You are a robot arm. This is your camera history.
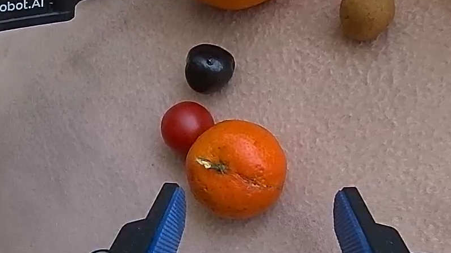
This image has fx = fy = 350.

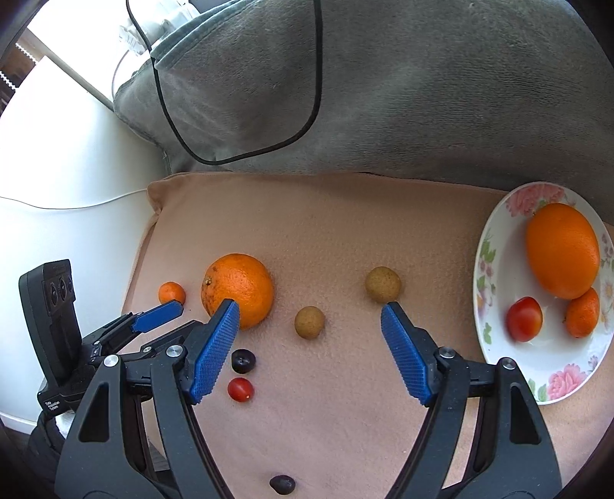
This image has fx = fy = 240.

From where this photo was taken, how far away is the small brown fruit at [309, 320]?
0.178 m
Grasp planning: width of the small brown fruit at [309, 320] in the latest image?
0.025 m
